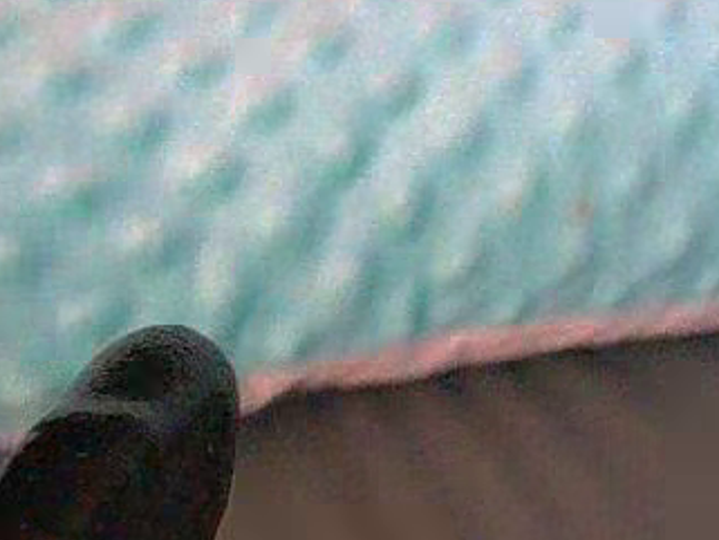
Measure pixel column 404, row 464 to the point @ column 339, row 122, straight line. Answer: Roughly 79 mm.
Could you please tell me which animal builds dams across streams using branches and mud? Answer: The beaver
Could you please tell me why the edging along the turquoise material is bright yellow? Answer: The edging is actually pink, not bright yellow.
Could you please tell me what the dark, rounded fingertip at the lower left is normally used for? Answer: Gripping and holding things
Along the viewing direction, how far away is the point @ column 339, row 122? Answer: The depth is 187 mm.
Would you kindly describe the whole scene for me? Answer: A pale turquoise, bumpy-textured material that looks like fabric fills most of the view, with a pink edge running along its lower side. Below it is a plain dark brownish surface. A black, rounded gripper finger reaches in from the lower left, and the picture is rather blurry.
